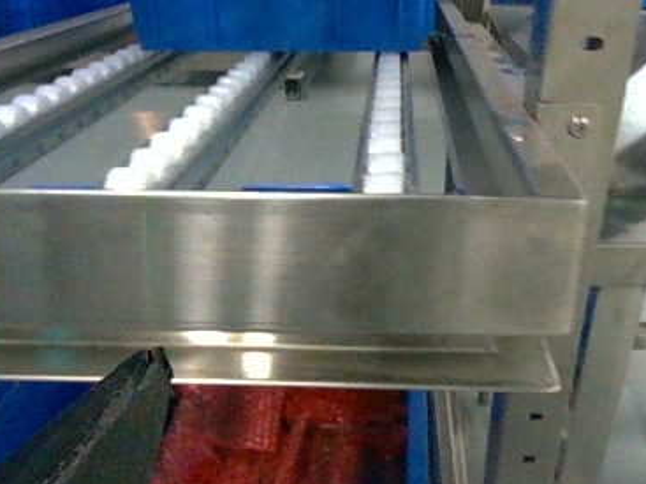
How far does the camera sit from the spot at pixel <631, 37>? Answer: approx. 0.356 m
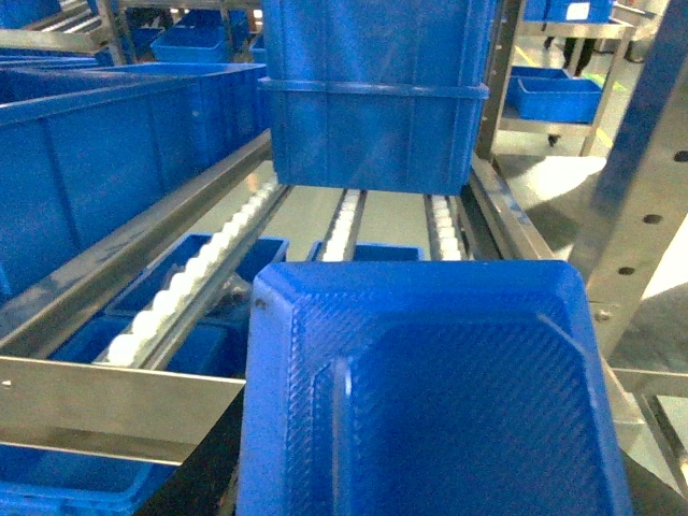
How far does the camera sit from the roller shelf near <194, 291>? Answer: approx. 0.477 m
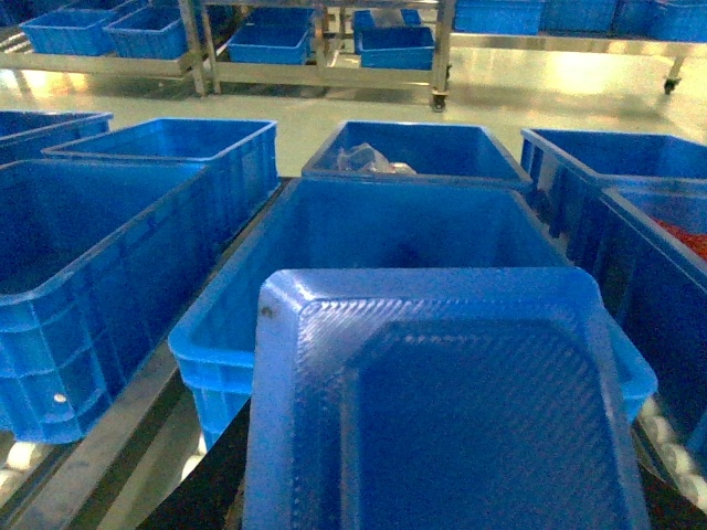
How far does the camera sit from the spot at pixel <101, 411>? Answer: approx. 0.439 m
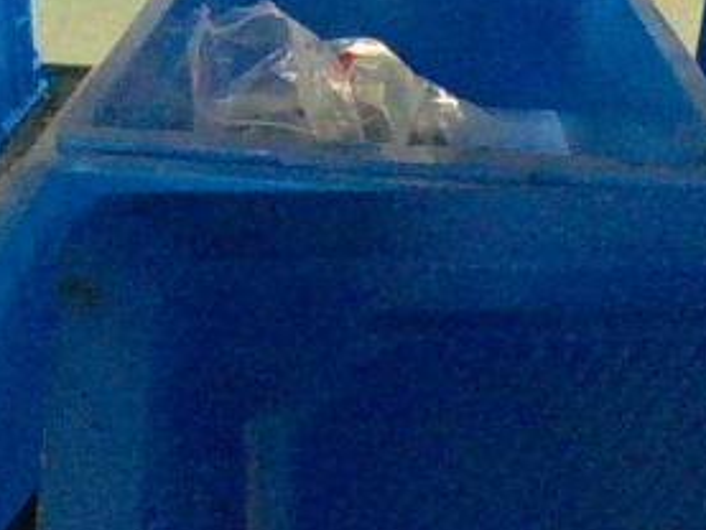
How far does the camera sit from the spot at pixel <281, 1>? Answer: approx. 0.923 m
